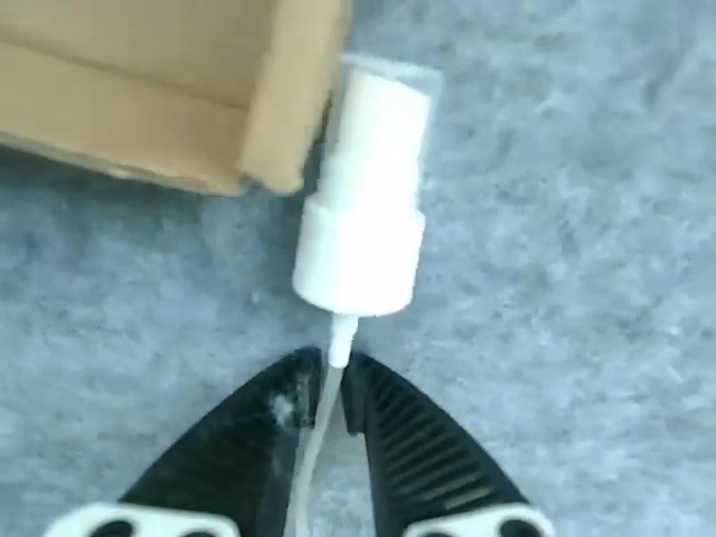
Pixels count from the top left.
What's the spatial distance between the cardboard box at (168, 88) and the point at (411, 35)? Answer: 43 mm.
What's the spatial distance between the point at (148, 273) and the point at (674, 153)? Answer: 107 mm.
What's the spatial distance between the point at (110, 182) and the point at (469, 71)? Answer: 72 mm.
